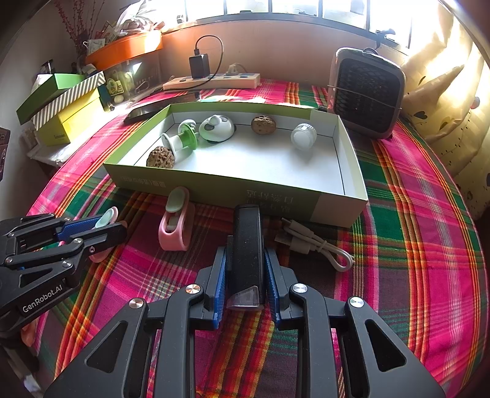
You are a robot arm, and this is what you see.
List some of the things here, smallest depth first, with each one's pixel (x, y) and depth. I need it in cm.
white usb cable: [302, 239]; 12.5 cm
gray space heater: [367, 92]; 18.6 cm
green cardboard box: [260, 164]; 18.8 cm
white power strip: [246, 80]; 36.2 cm
black power adapter: [199, 64]; 36.2 cm

